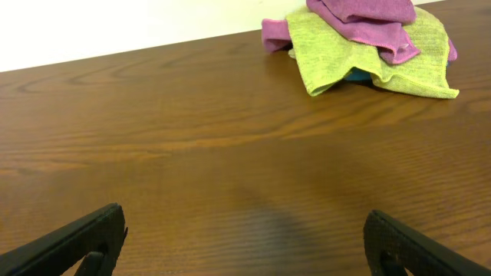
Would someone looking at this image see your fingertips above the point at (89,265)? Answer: yes
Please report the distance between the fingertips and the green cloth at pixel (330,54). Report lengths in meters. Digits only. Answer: 0.326
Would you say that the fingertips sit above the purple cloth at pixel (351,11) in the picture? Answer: no
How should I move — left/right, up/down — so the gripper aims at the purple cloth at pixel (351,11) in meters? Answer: right: 0.148, up: 0.088
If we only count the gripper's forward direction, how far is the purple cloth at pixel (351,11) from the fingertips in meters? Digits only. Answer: 0.312
